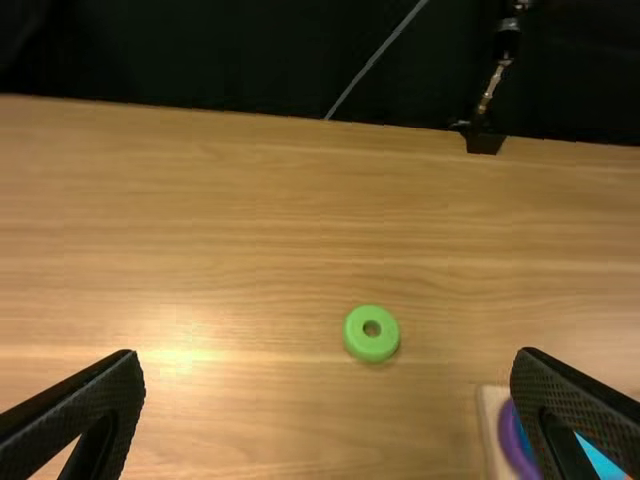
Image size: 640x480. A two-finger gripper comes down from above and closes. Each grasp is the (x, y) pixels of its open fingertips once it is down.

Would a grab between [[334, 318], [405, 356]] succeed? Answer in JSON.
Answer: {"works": true}

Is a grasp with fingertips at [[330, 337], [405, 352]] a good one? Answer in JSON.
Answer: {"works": true}

